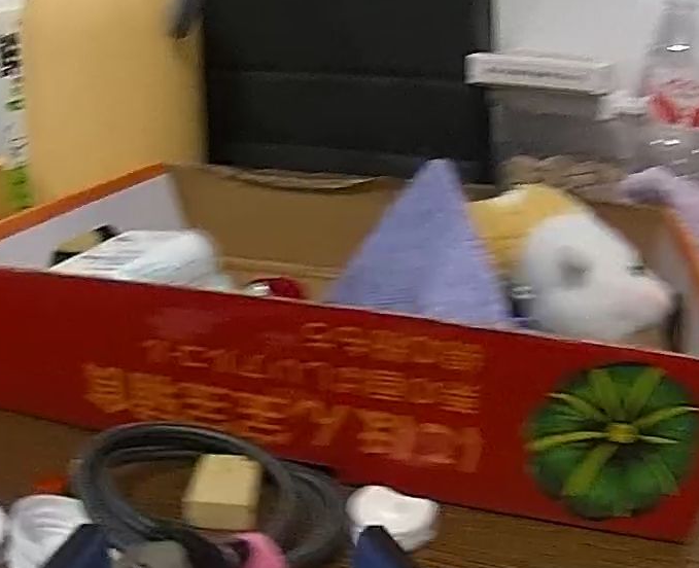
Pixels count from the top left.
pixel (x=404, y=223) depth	35.4 cm
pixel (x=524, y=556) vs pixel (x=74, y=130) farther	pixel (x=74, y=130)
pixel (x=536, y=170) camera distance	55.5 cm
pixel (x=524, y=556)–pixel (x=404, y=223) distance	16.9 cm
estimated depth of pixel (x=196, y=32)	53.4 cm
